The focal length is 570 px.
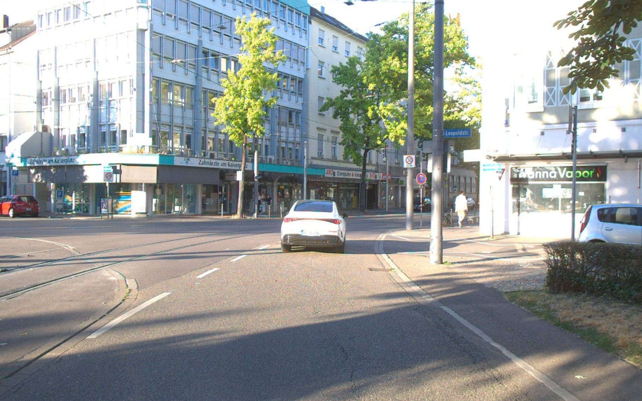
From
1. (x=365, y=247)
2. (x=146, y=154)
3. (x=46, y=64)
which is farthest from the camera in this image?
(x=46, y=64)

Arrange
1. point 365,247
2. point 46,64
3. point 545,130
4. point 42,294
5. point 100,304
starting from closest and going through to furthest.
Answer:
point 100,304, point 42,294, point 365,247, point 545,130, point 46,64

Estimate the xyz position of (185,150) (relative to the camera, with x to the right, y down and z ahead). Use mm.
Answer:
(-10048, -3526, 42455)

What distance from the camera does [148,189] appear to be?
3910 centimetres

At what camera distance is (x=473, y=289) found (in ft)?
32.3

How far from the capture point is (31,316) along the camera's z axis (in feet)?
23.7

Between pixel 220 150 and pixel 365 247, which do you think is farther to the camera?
pixel 220 150

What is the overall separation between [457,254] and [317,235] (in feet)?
15.0

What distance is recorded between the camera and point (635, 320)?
6.88 meters

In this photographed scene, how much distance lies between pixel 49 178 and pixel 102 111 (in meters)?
5.90

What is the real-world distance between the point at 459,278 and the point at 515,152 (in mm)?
15487

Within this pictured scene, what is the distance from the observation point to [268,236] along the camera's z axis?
73.9 feet

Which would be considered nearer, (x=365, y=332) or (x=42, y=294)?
(x=365, y=332)

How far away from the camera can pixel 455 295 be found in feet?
30.8

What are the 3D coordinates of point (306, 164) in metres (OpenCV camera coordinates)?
(-1.27, -2.99, 49.16)

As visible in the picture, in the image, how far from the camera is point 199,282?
33.7 feet

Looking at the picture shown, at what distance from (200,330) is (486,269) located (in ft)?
26.7

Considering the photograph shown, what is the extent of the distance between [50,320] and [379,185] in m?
61.6

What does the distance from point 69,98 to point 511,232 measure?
34353 mm

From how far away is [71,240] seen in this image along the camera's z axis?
18.7 metres

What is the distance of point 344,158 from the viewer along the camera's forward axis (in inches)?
2156

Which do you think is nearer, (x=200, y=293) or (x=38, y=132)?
(x=200, y=293)

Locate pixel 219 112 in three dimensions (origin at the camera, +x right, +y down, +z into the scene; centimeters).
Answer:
(-702, -578, 3958)
